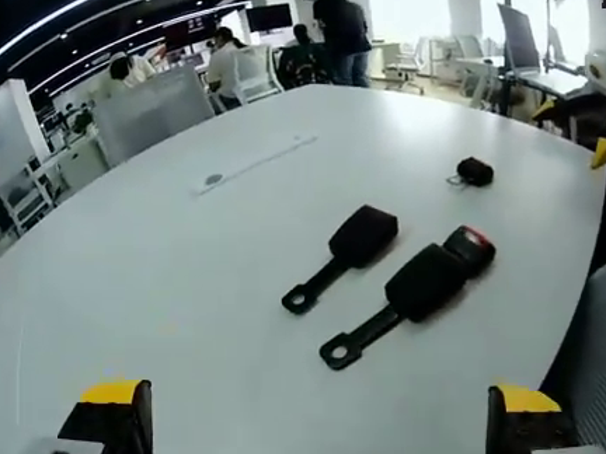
When the surface at (428, 60) and the surface at (279, 205) are compared by camera distance, the farther is the surface at (428, 60).
The surface at (302, 112) lies at a distance from the surface at (140, 76) of about 84.4 inches.
Going straight from the surface at (257, 126) to the surface at (411, 74) covers 151.8 inches.
The distance from the camera to the surface at (368, 379) is 8.7 inches.
The z-distance from the camera to the surface at (302, 112) is 33.1 inches.
From the camera's viewpoint, the farther of the surface at (411, 74) and the surface at (257, 126) is the surface at (411, 74).
In the real scene, the surface at (368, 379) and the surface at (279, 205) are separated by 11.7 inches, point to point.
From the viewpoint of this photo, the surface at (140, 76) is 82.4 inches away.
